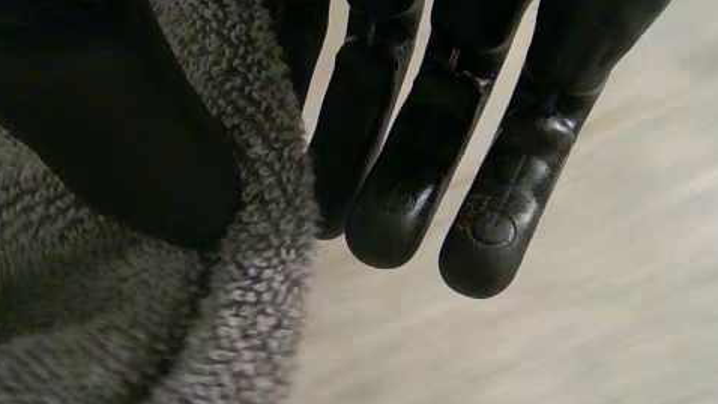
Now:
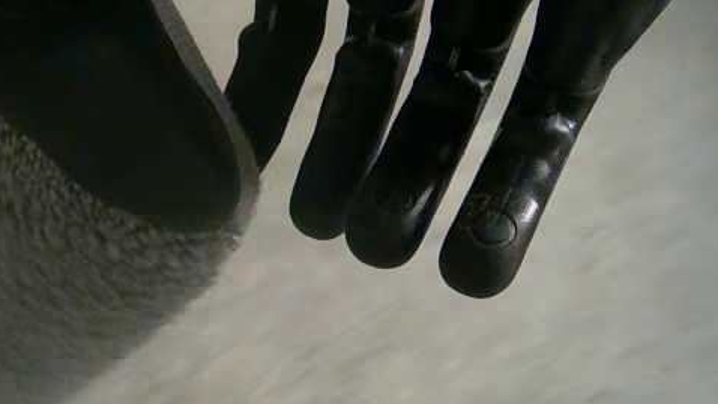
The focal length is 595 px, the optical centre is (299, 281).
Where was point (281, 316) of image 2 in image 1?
[576, 369]
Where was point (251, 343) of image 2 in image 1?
[550, 398]
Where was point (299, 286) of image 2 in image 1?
[590, 337]
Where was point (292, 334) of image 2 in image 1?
[590, 387]
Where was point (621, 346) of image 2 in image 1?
out of view
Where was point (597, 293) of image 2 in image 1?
out of view
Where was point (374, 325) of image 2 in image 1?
[676, 372]
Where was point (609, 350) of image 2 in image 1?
out of view
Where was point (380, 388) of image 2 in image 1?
out of view
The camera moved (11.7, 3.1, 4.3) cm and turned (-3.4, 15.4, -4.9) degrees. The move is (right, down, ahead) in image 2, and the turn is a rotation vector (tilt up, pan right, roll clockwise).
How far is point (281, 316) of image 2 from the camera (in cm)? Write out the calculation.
Same point in image 1: (576, 369)
Lens distortion: small
Without the rotation = (576, 369) rotated by (3.4, -15.4, 4.9) degrees = (392, 342)
Disparity in x = 392 - 281 = 111 px
Pixels from centre = 392 - 299 = 93 px
Depth = (focal length * move right - pixels from centre * move ahead) / disparity = (595 * 11.7 - 93 * 4.3) / 111 = (6961.5 - 399.9) / 111 = 6561.6 / 111 = 59.1 cm
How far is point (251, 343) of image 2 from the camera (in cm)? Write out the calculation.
Same point in image 1: (550, 398)
Lens distortion: small
Without the rotation = (550, 398) rotated by (3.4, -15.4, 4.9) degrees = (367, 368)
Disparity in x = 367 - 251 = 116 px
Pixels from centre = 367 - 299 = 68 px
Depth = (focal length * move right - pixels from centre * move ahead) / disparity = (595 * 11.7 - 68 * 4.3) / 116 = (6961.5 - 292.4) / 116 = 6669.1 / 116 = 57.5 cm
